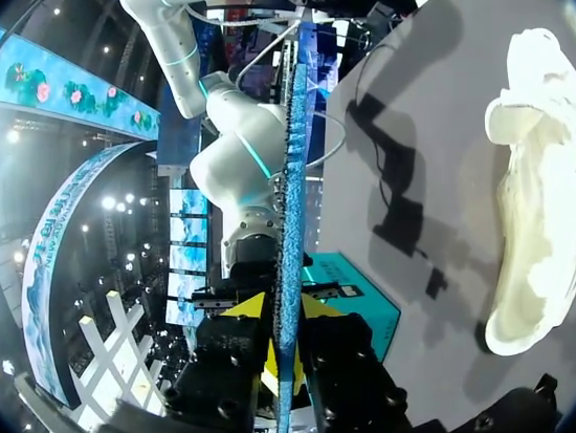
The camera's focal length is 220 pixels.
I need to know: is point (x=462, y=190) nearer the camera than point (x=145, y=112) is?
yep
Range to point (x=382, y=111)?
roughly 44.4 cm
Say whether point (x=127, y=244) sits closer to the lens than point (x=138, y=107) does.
nope
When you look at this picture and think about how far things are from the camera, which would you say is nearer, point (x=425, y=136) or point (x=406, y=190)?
point (x=425, y=136)
